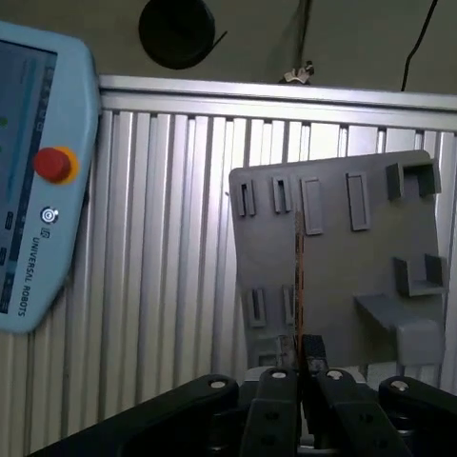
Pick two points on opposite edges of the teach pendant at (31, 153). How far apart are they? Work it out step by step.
True size: about 29.1 cm
Edge pixels: (31, 28), (31, 330)
Apparent size = 330 - 28 = 302 px
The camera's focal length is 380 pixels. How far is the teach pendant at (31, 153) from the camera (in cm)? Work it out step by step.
Distance from the camera = focal length * true size / apparent size = 380 * 29.1 / 302 = 36.6 cm
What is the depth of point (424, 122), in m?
0.388
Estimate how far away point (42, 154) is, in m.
0.339
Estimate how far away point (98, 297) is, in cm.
39.4
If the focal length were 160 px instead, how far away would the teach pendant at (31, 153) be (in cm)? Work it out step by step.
Distance from the camera = focal length * true size / apparent size = 160 * 29.1 / 302 = 15.4 cm
